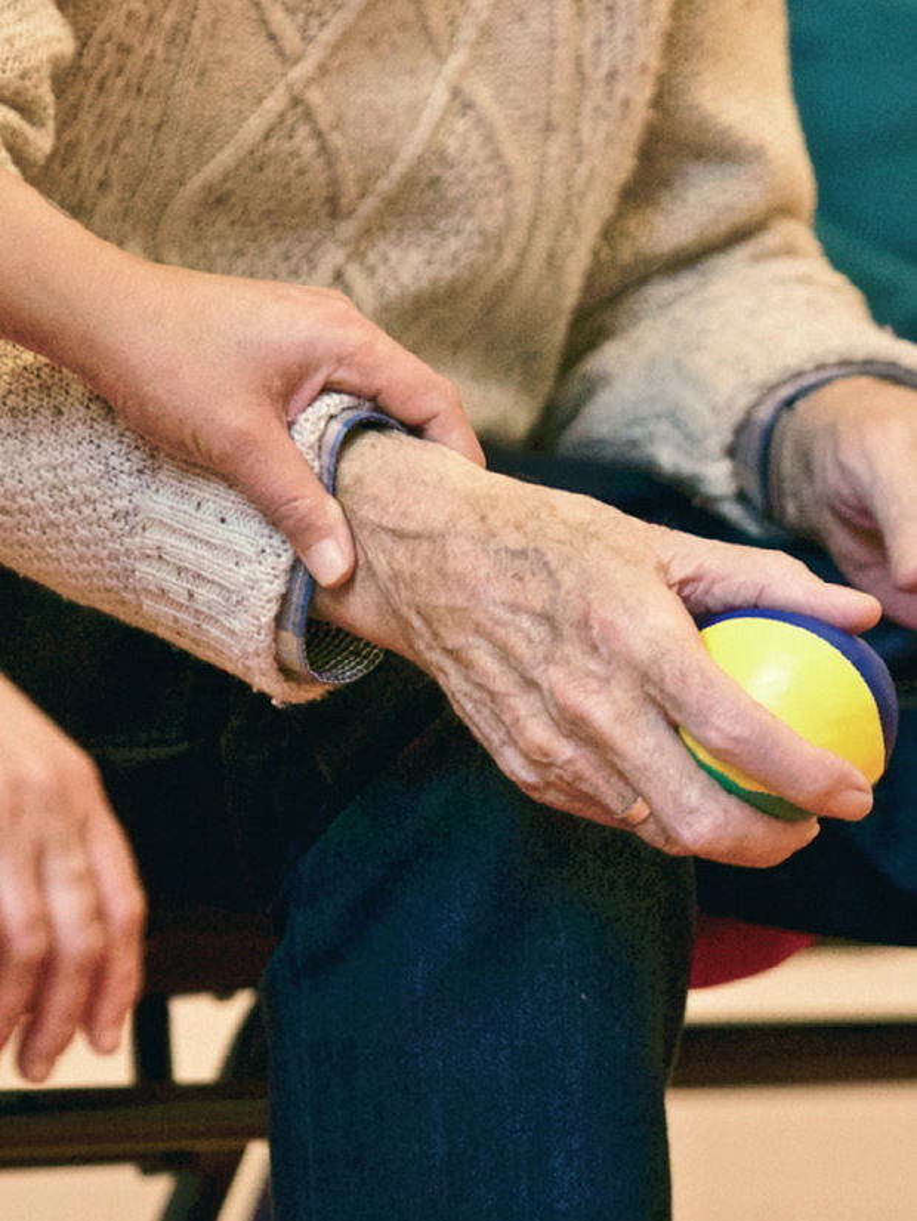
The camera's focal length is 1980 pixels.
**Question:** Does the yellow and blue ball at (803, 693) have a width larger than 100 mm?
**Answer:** no

